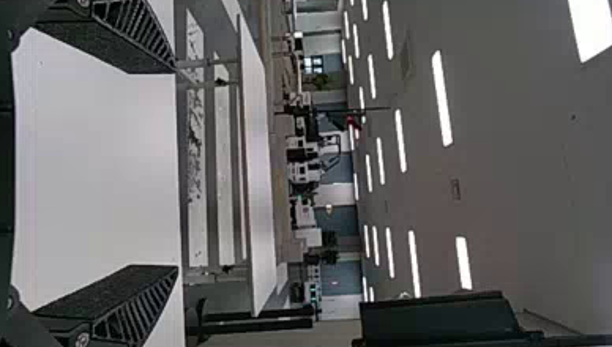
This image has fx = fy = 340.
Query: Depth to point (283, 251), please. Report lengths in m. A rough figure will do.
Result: 6.87 m
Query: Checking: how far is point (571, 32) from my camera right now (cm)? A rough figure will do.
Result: 221 cm
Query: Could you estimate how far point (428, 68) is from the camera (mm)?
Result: 5011 mm
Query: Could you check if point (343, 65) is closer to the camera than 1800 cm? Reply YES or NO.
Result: YES
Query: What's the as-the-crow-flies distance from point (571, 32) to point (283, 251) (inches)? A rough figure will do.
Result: 225 in
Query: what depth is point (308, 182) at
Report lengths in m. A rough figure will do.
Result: 10.04 m
